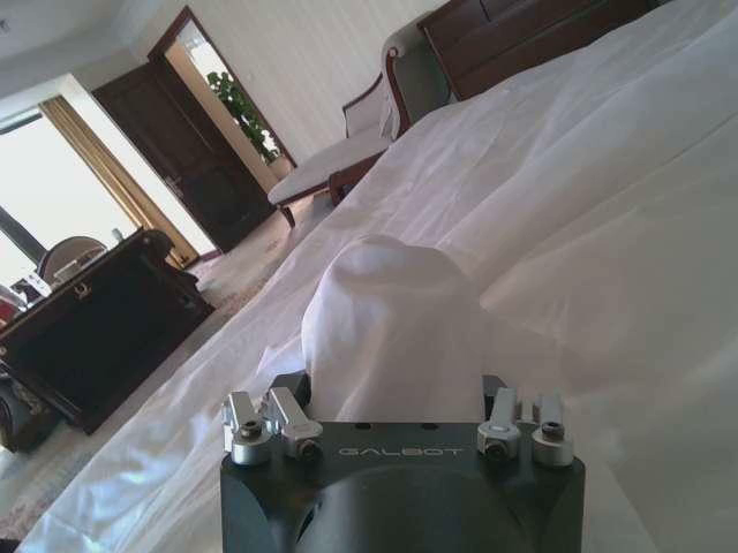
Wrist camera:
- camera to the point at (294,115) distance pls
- 4.019 meters
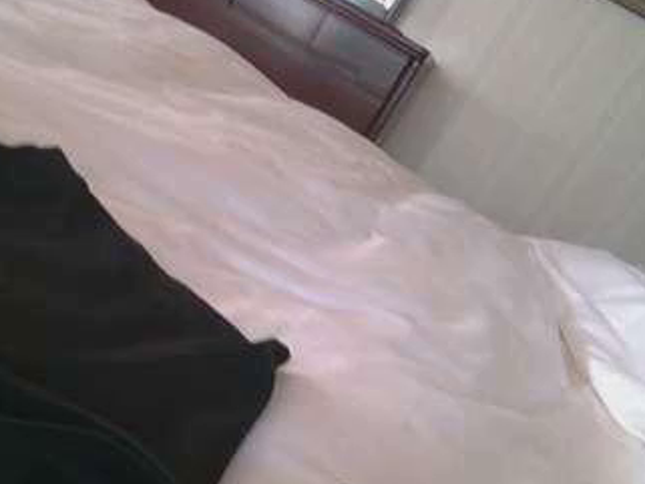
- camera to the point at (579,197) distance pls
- 3.327 meters
